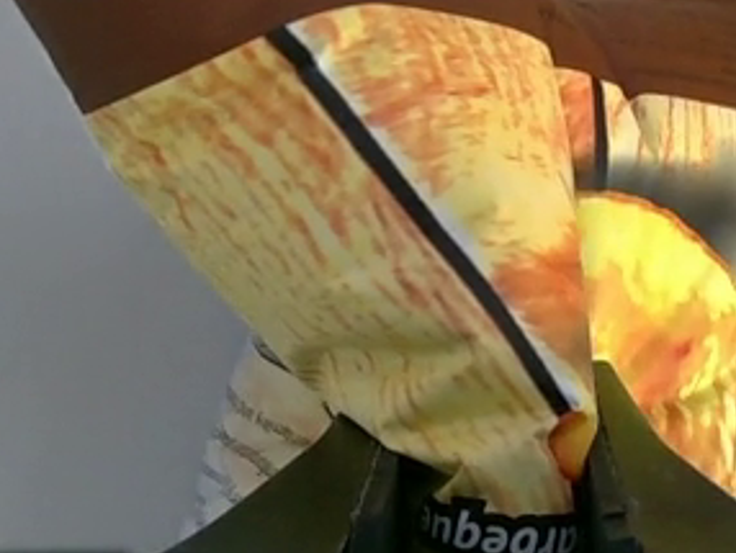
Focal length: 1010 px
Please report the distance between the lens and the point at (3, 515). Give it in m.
The image puts the point at (3, 515) at a depth of 0.185 metres.

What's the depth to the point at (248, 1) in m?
The point at (248, 1) is at a depth of 0.107 metres.

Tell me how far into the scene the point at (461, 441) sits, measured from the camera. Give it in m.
The camera's distance to the point at (461, 441) comes out to 0.105 metres.

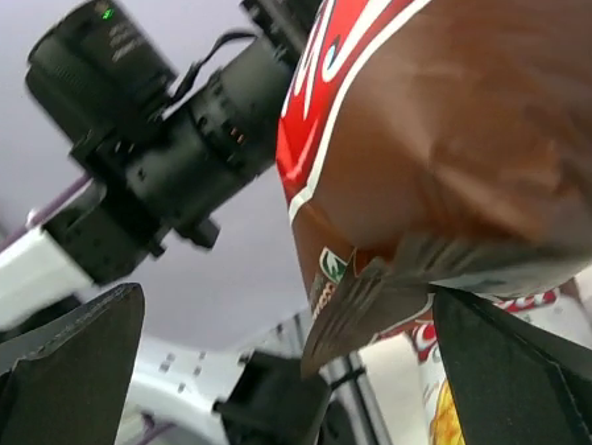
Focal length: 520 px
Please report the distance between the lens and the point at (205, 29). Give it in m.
The image puts the point at (205, 29) at a depth of 0.595 metres.

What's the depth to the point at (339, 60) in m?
The point at (339, 60) is at a depth of 0.103 metres.

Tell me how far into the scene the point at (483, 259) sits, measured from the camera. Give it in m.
The camera's distance to the point at (483, 259) comes out to 0.104 metres.

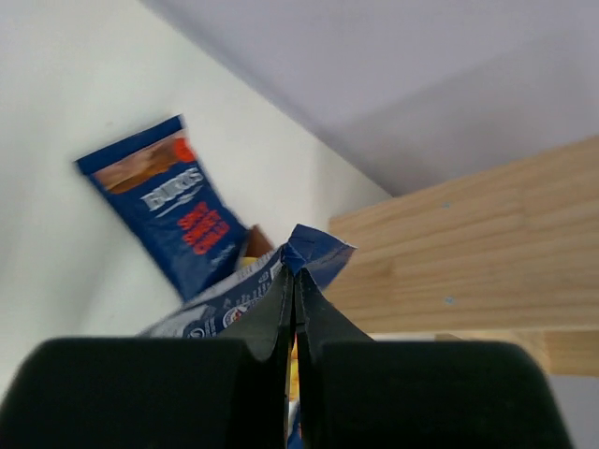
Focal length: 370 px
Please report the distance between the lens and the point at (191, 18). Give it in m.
The image puts the point at (191, 18) at a depth of 0.493 metres.

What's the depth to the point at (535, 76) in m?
The point at (535, 76) is at a depth of 0.509 metres.

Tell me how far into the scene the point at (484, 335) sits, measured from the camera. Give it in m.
The camera's distance to the point at (484, 335) comes out to 0.465 metres.

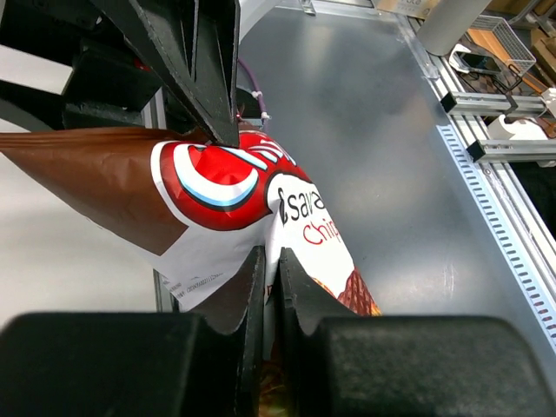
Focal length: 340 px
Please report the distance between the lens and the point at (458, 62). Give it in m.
The image puts the point at (458, 62) at a depth of 0.997 metres.

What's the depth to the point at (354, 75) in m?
The point at (354, 75) is at a depth of 0.601 metres.

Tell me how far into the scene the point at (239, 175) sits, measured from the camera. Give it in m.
The camera's distance to the point at (239, 175) comes out to 0.137 metres.

